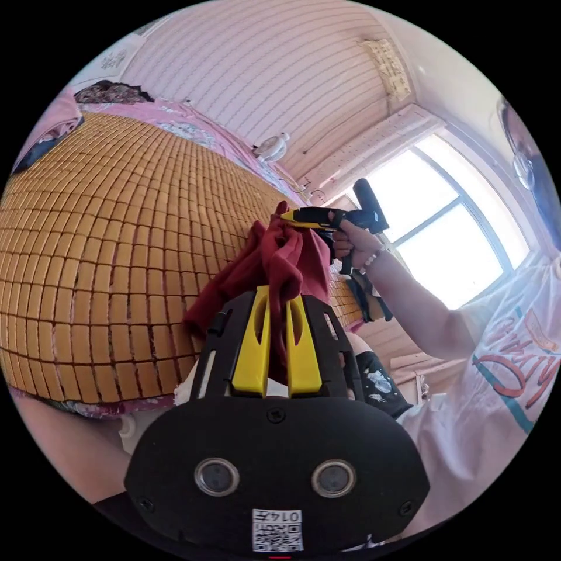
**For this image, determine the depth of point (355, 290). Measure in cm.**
Around 78.5cm.

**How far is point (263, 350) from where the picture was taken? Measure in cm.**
Around 7.4cm.

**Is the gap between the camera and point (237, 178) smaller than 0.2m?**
No.

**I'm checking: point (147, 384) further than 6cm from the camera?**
Yes.

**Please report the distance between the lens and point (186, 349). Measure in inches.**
Around 6.0in.

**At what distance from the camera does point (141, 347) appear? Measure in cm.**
Around 11.8cm.

